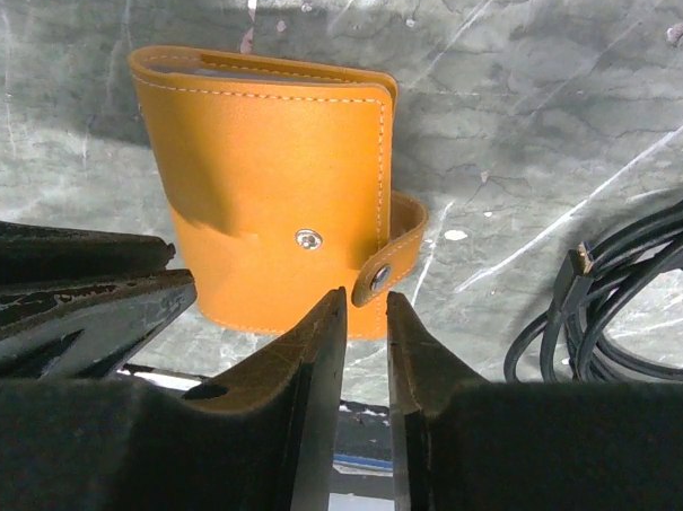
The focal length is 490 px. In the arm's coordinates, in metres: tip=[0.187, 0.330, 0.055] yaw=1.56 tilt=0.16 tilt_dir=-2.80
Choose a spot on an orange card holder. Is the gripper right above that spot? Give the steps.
Orange card holder: at (270, 128)
Spot straight below the gripper: (366, 287)
Gap right in the image ≈ -0.025 m
Gap up in the image ≈ 0.050 m
Image right, in the arm's axes = (cos(yaw), sin(yaw)) = (cos(1.56), sin(1.56)) = (0.011, 1.000)
Image up, in the arm's axes = (-sin(yaw), cos(yaw)) = (-1.000, 0.011)
Move = gap right × image right + gap up × image up = -0.025 × (0.011, 1.000) + 0.050 × (-1.000, 0.011) = (-0.050, -0.024) m
New position = tip + move = (0.187, 0.330) + (-0.050, -0.024) = (0.137, 0.306) m
Length of the move = √((-0.050)² + (-0.024)²) = 0.055 m
Lined up (within 0.02 m)? 0.055 ≥ 0.02, so no
